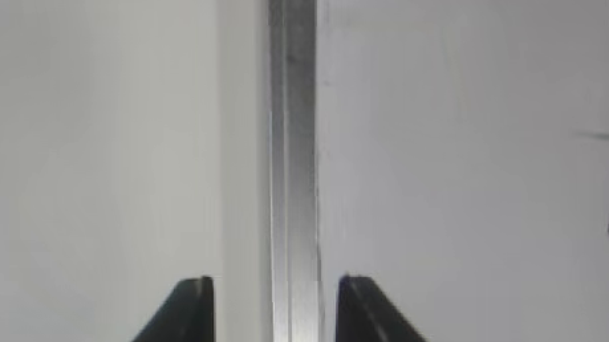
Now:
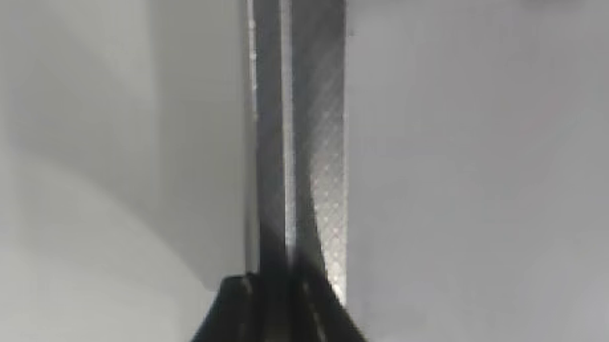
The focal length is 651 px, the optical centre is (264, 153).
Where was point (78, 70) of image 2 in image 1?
out of view
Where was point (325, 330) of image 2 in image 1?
on the gripper
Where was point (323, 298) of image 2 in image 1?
on the gripper
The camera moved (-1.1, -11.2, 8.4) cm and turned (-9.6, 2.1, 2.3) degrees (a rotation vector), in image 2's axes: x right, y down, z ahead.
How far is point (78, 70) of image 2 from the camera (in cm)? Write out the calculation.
In image 1: out of view, so can't triangulate
Estimated depth ≈ 13.4 cm
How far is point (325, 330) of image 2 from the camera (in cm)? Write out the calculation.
In image 1: it moves with the camera, so can't triangulate
Estimated depth ≈ 9.4 cm
